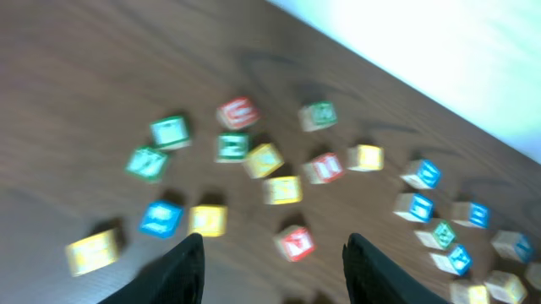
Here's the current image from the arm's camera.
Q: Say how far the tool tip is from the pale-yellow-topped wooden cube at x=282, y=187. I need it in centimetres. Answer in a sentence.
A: The pale-yellow-topped wooden cube at x=282, y=187 lies roughly 22.3 cm from the fingertips.
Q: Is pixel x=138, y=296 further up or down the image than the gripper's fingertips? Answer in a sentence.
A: In the image, pixel x=138, y=296 appears further down.
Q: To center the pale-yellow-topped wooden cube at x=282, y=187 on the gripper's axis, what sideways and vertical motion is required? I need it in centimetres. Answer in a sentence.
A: To line the gripper up with the pale-yellow-topped wooden cube at x=282, y=187 in its own frame, it should move 1.2 cm to the right and 10.4 cm down.
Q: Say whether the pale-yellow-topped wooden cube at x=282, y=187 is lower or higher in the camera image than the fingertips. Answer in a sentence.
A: In the camera image, the pale-yellow-topped wooden cube at x=282, y=187 appears higher than the fingertips.
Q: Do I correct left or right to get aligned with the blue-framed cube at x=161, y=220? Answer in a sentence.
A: In this image, the blue-framed cube at x=161, y=220 sits on the gripper's left.
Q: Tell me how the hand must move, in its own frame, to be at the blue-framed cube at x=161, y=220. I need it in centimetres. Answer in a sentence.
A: Measured from the fingertips in gripper coordinates, the blue-framed cube at x=161, y=220 lies 11.1 cm to the left, 11.1 cm down and 14.6 cm forward.
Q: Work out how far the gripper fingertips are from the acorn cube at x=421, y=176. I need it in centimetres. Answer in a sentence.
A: The acorn cube at x=421, y=176 sits 34.6 cm from the gripper's fingertips.
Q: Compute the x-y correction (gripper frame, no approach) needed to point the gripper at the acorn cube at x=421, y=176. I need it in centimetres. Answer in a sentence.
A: The alignment correction needed for the acorn cube at x=421, y=176 in the tool frame is 20.4 cm to the right and 12.3 cm down.
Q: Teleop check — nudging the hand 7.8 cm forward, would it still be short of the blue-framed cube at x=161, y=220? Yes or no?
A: Yes
